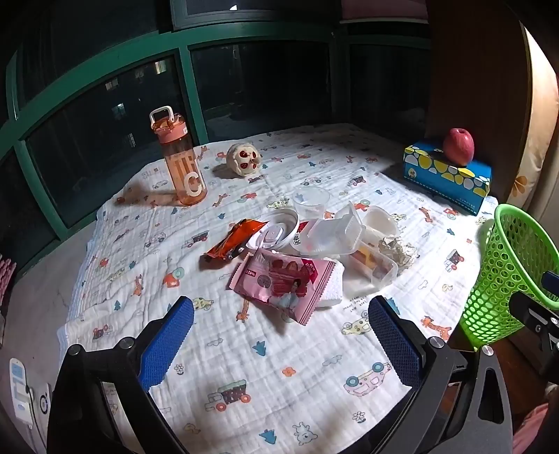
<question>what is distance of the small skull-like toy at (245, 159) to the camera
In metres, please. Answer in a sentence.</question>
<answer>The small skull-like toy at (245, 159) sits 0.505 meters from the camera.</answer>
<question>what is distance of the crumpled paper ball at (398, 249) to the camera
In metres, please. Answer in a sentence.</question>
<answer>The crumpled paper ball at (398, 249) sits 0.245 meters from the camera.</answer>
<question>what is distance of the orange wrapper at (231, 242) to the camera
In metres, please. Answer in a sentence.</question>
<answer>The orange wrapper at (231, 242) sits 0.320 meters from the camera.</answer>
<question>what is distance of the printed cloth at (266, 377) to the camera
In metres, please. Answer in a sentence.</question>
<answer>The printed cloth at (266, 377) sits 0.200 meters from the camera.</answer>
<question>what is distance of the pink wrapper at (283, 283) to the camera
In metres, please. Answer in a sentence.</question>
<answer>The pink wrapper at (283, 283) sits 0.262 meters from the camera.</answer>
